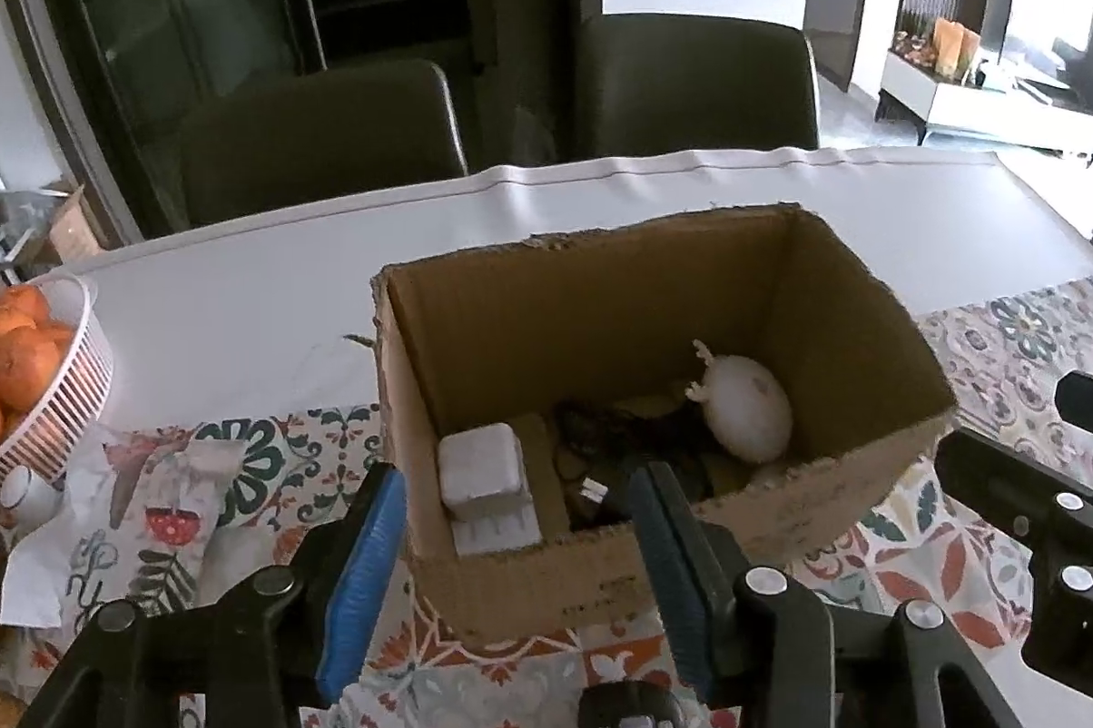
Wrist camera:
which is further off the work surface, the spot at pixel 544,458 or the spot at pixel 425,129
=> It's the spot at pixel 425,129.
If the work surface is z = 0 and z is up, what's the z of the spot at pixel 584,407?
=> It's 1.1 inches up.
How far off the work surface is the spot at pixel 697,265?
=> Its height is 4.9 inches.
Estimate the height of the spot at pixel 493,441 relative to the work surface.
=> It's 2.5 inches up.
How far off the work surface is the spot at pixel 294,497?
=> It's 0.0 inches up.
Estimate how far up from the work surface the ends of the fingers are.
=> I'd estimate 7.8 inches.
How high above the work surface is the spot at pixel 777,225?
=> Its height is 5.6 inches.
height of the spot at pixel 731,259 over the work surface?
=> Its height is 4.9 inches.
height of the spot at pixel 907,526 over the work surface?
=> It's 0.0 inches up.
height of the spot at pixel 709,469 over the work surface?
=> It's 0.9 inches up.
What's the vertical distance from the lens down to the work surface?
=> The camera is at 12.5 inches.
